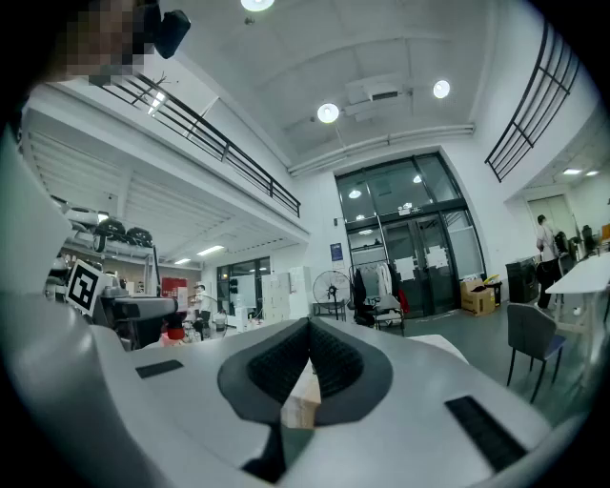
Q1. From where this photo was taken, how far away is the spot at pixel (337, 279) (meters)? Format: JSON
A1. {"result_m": 3.575}

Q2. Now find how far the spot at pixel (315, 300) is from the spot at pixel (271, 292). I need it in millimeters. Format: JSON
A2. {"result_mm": 1344}

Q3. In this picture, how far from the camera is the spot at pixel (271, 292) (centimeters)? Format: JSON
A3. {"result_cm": 392.4}

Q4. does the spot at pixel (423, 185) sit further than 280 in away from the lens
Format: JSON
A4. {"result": false}

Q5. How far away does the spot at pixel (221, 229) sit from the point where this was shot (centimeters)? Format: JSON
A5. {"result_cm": 290.8}

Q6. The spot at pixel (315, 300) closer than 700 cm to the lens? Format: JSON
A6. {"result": true}

